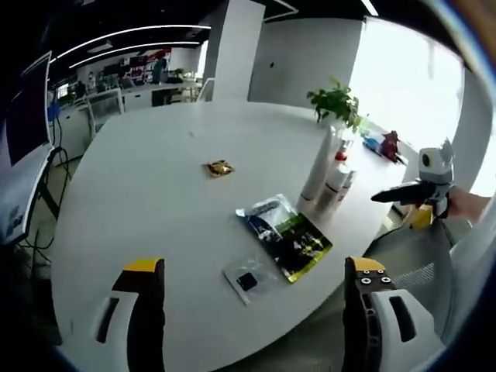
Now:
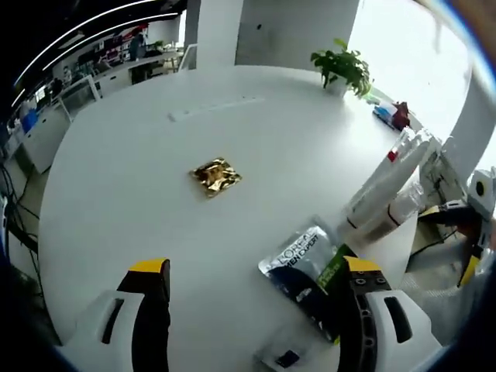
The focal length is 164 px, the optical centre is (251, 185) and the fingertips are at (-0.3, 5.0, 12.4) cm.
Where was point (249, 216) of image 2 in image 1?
[236, 189]
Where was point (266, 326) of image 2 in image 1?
[235, 251]
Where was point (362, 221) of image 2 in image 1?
[312, 194]
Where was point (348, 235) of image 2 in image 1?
[303, 207]
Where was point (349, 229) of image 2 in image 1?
[303, 202]
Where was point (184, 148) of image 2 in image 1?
[200, 152]
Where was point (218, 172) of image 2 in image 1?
[220, 166]
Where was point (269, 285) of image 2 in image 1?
[241, 224]
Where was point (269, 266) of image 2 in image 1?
[242, 214]
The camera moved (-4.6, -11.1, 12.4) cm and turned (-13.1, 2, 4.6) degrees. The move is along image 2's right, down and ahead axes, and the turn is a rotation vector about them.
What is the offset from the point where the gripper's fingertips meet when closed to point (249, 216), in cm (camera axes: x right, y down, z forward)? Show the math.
In image 1: (236, 189)
Lens distortion: small
With the camera's turn undone = (236, 189) rotated by (13.1, -2, -4.6) degrees = (229, 152)
Shift in y = 152 - 216 = -64 px
Pixels from centre = 152 - 185 = -33 px
Depth = (focal length * move down - pixels from centre * move ahead) / shift = (164 * (-11.1) - (-33) * 12.4) / (-64) = (-1820.4 - (-409.2)) / (-64) = -1411.2 / (-64) = 22.1 cm
Right of the camera = (x - centre x) * depth / focal length = (249 - 251) * 22.1 / 164 = -0.3 cm
Down from the camera = (y - centre y) * depth / focal length = (216 - 185) * 22.1 / 164 = 4.2 cm
Offset = (right, down, depth) - fingertips = (-0.3, 4.2, 22.1) - (-0.3, 5.0, 12.4) = (0.0, -0.8, 9.7) cm
If I closed now, would that point be between the fingertips? no
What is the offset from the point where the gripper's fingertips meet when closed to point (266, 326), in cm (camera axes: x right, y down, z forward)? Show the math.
In image 1: (235, 251)
Lens distortion: too large to triangulate
Estimated depth ~ 13.2 cm
Right of the camera ~ 1.7 cm
Down from the camera ~ 15.7 cm
Offset = (right, down, depth) - fingertips = (1.7, 15.7, 13.2) - (-0.3, 5.0, 12.4) = (2.0, 10.7, 0.8) cm
If I closed now, would that point be between the fingertips? no
